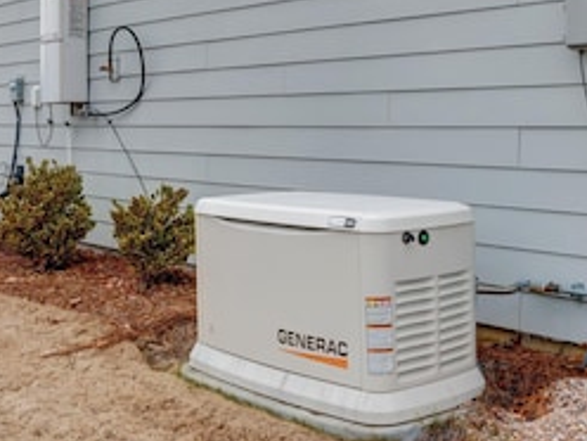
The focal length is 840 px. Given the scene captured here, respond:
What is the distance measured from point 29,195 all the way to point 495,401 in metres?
3.86

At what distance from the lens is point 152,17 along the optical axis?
18.8ft

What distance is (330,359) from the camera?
292cm

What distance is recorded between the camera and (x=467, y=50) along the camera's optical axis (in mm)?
3683

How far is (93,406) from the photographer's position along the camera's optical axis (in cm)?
332

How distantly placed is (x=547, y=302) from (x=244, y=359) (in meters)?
1.28

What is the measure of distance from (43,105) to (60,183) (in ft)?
4.30

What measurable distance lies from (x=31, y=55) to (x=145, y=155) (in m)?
1.90

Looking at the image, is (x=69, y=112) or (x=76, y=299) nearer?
(x=76, y=299)

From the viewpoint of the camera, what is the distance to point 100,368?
3.78 metres

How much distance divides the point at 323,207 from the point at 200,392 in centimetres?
95

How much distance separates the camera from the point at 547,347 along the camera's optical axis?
3534 mm

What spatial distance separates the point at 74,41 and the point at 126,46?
0.55m

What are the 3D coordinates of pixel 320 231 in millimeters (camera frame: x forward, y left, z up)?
(2889, -95, -31)

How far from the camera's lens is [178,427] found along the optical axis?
9.98ft

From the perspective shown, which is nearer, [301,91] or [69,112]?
[301,91]

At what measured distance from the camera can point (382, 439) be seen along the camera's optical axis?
2.82 metres

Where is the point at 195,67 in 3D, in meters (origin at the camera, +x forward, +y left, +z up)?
(5.39, 0.63, 1.00)

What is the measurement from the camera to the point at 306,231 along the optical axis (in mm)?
2942

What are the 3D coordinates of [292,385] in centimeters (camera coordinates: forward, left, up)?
(306, 0, -57)
